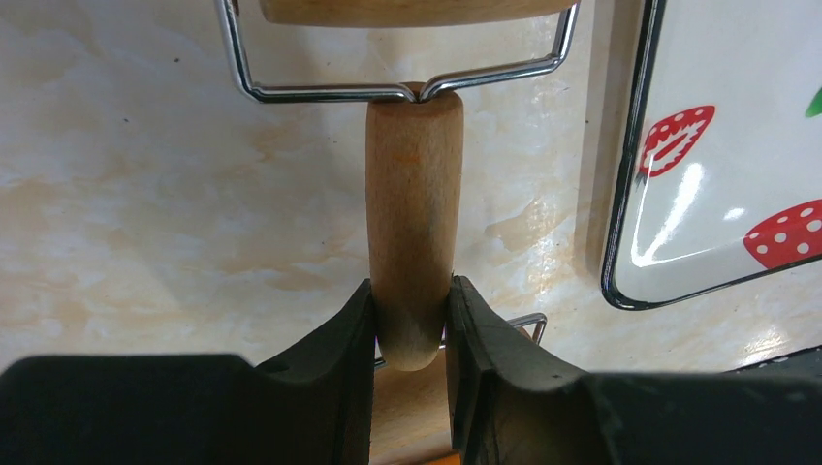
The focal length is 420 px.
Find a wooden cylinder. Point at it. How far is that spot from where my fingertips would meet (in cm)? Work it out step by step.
Where the fingertips would meet: pixel (417, 287), depth: about 14.9 cm
Wooden cylinder: pixel (412, 130), depth: about 9.3 cm
Forward = object depth - fingertip depth = 9.3 - 14.9 = -5.6 cm
Right of the fingertips: about -0.1 cm
Down from the fingertips: about -4.2 cm
Distance = sqrt(forward^2 + right^2 + down^2) = sqrt((-5.6)^2 + (-0.1)^2 + (-4.2)^2) = 7.0 cm
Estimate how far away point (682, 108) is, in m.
0.18
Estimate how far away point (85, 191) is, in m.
0.15
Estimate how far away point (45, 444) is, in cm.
2.9
